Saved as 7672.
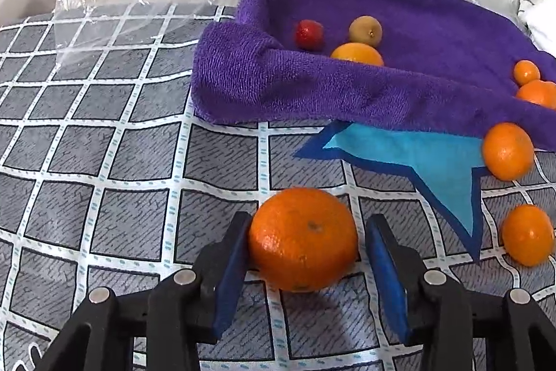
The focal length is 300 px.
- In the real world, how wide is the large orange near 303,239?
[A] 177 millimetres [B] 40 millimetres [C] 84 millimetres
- [B]
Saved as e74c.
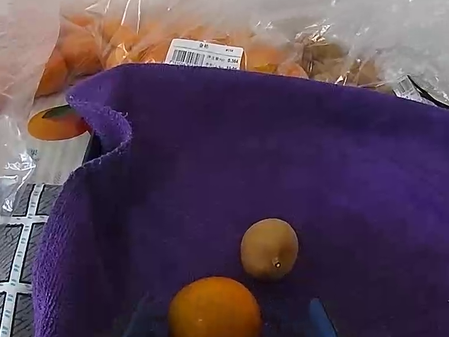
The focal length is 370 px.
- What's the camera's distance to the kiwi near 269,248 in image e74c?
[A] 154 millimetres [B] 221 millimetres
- [A]
